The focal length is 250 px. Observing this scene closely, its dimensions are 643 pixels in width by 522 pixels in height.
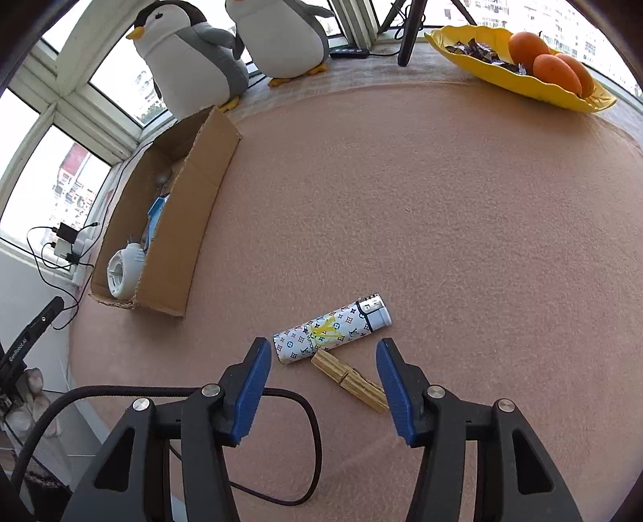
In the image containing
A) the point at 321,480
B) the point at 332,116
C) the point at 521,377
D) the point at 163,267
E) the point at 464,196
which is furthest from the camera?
the point at 332,116

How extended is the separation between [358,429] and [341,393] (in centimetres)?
2.8

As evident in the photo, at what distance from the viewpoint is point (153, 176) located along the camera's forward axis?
30.6 centimetres

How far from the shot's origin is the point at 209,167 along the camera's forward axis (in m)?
0.237

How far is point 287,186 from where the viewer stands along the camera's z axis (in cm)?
22.4

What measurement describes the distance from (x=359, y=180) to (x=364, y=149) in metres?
0.038

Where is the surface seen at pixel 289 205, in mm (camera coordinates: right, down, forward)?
(-29, -66, 215)

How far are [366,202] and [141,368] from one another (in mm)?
312

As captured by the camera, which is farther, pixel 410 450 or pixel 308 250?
pixel 308 250

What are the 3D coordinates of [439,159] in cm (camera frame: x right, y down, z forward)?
(10.0, -10.3, 17.9)

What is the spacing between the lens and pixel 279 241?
8.15 inches

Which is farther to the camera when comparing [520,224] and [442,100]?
[442,100]

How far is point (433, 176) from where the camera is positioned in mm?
176

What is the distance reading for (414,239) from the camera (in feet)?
0.550

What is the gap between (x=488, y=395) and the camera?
0.392 feet

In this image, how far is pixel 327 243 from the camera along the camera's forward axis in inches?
7.51

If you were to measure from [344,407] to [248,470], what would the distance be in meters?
0.105

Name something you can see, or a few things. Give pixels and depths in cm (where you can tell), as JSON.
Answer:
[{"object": "black cable", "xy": [293, 395]}, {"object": "wooden clothespin", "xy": [350, 380], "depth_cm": 14.4}, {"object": "patterned white lighter", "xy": [332, 328], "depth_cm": 15.9}]
